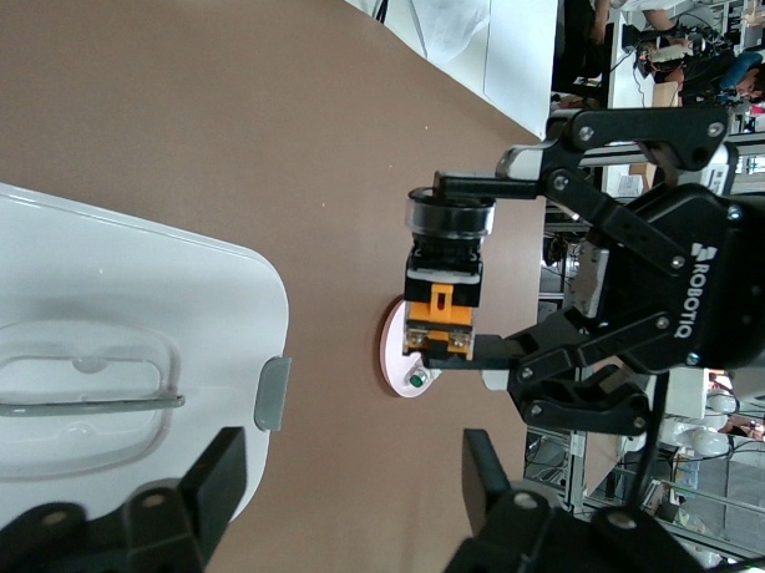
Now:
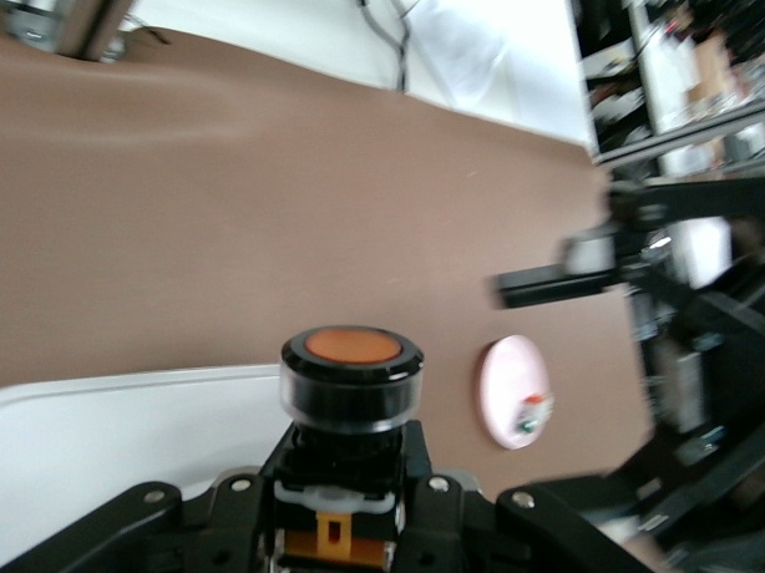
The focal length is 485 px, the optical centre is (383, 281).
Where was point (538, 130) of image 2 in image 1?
[500, 108]
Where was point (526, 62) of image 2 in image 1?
[505, 39]
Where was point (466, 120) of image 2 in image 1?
[435, 73]
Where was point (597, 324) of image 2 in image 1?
[508, 307]
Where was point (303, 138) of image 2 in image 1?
[266, 30]
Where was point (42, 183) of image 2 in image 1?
out of view
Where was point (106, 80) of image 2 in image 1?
out of view
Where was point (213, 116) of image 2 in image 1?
out of view
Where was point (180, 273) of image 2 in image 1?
[100, 123]
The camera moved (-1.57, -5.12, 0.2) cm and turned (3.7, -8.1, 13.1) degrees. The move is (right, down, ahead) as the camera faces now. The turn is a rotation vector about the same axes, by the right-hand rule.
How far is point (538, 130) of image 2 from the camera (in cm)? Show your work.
Same point in image 1: (500, 108)
Lens distortion: small
With the camera's turn undone = (500, 108) rotated by (-3.7, 8.1, -13.1) degrees = (531, 106)
Shift in y = 106 - 130 = -24 px
Pixels from centre = 106 - 281 = -175 px
Depth = (focal length * move down - pixels from centre * move ahead) / shift = (485 * (-5.12) - (-175) * 0.2) / (-24) = (-2483.2 - (-35)) / (-24) = -2448.2 / (-24) = 102.0 cm
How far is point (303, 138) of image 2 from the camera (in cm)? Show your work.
Same point in image 1: (266, 30)
Lens distortion: small
With the camera's turn undone = (266, 30) rotated by (-3.7, 8.1, -13.1) degrees = (292, 98)
Shift in y = 98 - 138 = -40 px
Pixels from centre = 98 - 281 = -183 px
Depth = (focal length * move down - pixels from centre * move ahead) / shift = (485 * (-5.12) - (-183) * 0.2) / (-40) = (-2483.2 - (-36.6)) / (-40) = -2446.6 / (-40) = 61.2 cm
